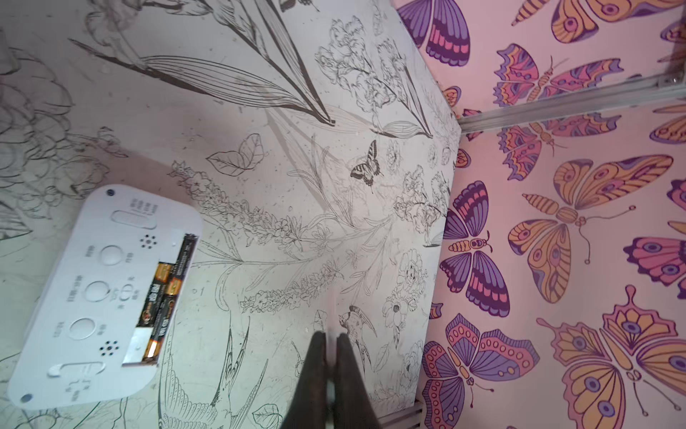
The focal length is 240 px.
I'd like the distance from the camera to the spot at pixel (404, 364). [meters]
0.535
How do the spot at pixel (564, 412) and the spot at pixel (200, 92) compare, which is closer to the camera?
spot at pixel (200, 92)
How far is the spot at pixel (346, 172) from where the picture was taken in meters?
0.388
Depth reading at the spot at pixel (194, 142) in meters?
0.239
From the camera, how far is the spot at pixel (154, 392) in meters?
0.223
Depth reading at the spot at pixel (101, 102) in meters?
0.193
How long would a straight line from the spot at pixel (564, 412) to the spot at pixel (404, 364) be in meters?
0.281
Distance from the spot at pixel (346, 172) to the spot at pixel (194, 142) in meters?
0.218
